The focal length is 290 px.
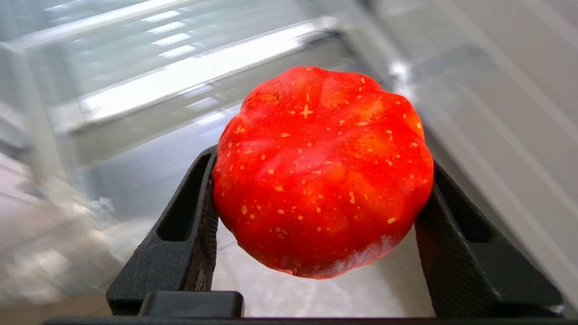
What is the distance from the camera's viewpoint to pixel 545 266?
0.38 metres
